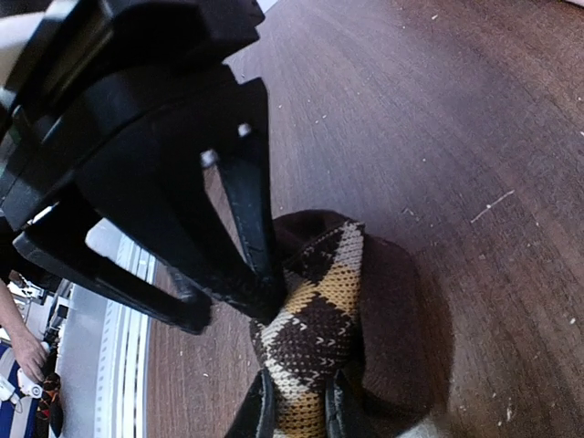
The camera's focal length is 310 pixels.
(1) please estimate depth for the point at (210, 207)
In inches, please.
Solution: about 2.6 in
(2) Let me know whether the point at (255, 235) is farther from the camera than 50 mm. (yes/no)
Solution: yes
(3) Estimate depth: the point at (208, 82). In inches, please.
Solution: about 2.5 in
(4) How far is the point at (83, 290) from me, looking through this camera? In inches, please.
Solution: about 18.5 in
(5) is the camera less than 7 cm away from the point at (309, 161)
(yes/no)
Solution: no
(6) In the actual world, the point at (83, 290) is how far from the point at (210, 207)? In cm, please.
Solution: about 56.8 cm
